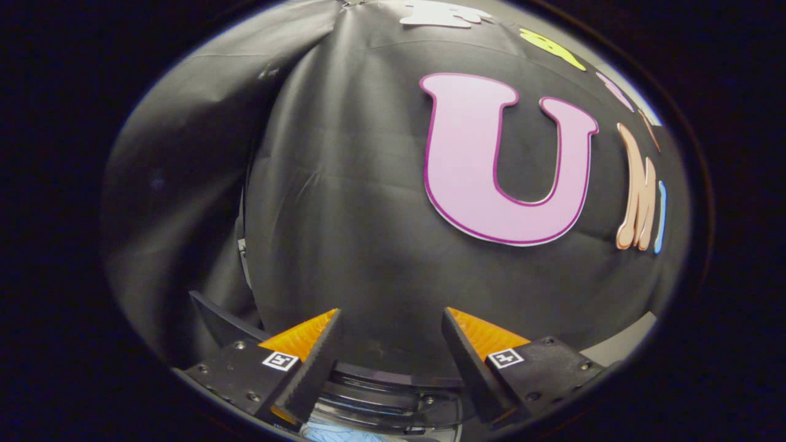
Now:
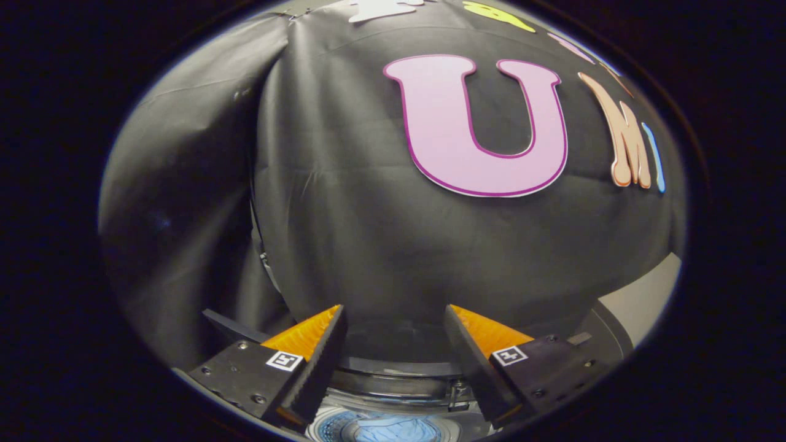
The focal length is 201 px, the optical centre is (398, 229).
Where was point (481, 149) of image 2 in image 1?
[498, 190]
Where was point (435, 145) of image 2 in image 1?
[456, 179]
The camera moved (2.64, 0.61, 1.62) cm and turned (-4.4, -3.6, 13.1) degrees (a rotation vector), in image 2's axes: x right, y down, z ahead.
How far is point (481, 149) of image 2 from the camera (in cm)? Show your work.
Same point in image 1: (498, 190)
Lens distortion: too large to triangulate
Depth ≈ 21.9 cm
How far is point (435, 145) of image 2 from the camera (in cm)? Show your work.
Same point in image 1: (456, 179)
Lens distortion: too large to triangulate
Depth ≈ 23.0 cm
